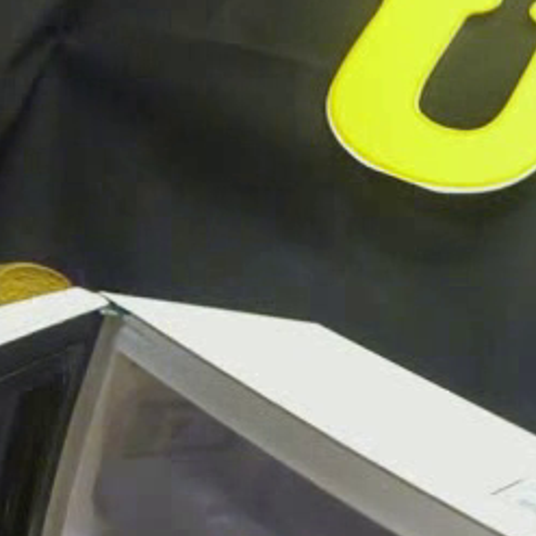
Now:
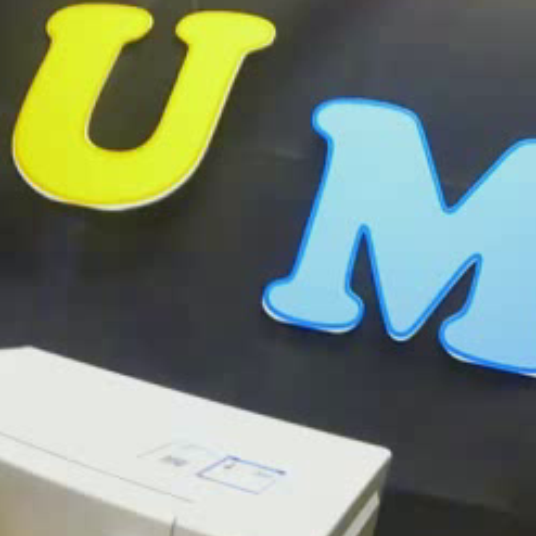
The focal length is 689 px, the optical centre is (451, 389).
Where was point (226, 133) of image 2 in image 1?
out of view
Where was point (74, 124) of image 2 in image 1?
[404, 91]
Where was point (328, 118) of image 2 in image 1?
out of view
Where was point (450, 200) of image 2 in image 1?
out of view
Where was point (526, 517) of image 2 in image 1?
out of view
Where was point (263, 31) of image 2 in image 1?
out of view
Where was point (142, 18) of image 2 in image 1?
out of view
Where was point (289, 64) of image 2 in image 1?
out of view
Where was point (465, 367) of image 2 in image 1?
out of view
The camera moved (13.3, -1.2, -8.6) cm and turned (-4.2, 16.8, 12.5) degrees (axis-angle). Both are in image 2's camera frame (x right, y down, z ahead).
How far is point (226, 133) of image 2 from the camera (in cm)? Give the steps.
Match in image 1: out of view, so can't triangulate
Depth ~ 73.3 cm
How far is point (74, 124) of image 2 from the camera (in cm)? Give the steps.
Match in image 1: (404, 91)
Lens distortion: too large to triangulate
Depth ~ 72.1 cm
